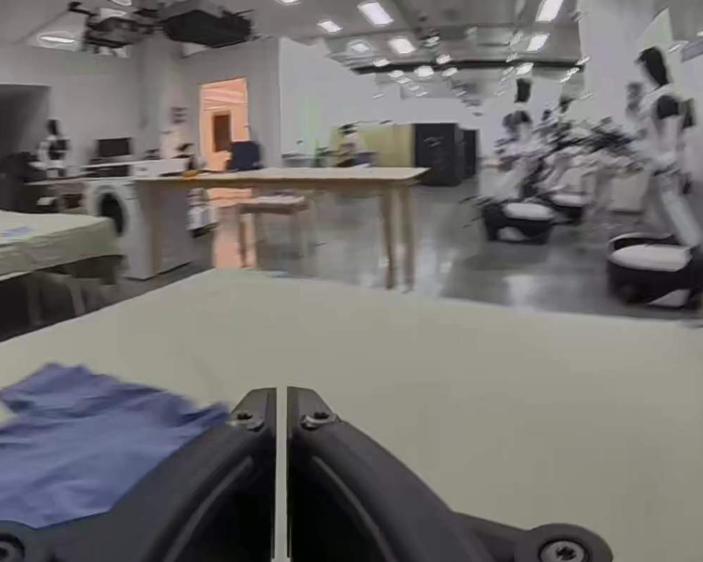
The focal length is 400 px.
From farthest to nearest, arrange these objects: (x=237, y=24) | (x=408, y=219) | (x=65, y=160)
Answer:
(x=237, y=24) > (x=65, y=160) > (x=408, y=219)

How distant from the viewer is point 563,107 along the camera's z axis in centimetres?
418.8

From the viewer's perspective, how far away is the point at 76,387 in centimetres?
61.5

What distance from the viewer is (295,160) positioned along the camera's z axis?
7.108 m

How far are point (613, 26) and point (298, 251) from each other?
17.262 feet

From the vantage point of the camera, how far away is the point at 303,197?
3.269 metres

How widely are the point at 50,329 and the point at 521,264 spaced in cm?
309.7

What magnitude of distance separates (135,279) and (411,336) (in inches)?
94.11

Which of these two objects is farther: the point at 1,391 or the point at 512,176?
the point at 512,176

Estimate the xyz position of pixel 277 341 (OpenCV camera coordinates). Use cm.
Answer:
(-16.0, 13.6, 87.8)

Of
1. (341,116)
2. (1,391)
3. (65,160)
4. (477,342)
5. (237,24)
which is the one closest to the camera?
(1,391)

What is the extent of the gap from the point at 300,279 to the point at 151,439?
815 mm

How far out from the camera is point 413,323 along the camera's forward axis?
991 millimetres

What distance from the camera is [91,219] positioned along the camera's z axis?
1.791 meters

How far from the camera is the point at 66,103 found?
17.579ft

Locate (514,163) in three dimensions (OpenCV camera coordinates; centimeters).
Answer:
(157.2, -104.9, 354.4)

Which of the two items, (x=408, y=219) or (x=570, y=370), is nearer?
(x=570, y=370)

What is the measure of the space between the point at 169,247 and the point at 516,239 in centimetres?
306.7

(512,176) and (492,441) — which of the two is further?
(512,176)

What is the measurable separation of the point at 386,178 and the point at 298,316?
1026mm

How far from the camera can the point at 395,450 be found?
55.3 cm

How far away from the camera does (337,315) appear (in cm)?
102.8

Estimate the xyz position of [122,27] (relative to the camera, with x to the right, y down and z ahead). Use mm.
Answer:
(-4109, -4630, 5535)
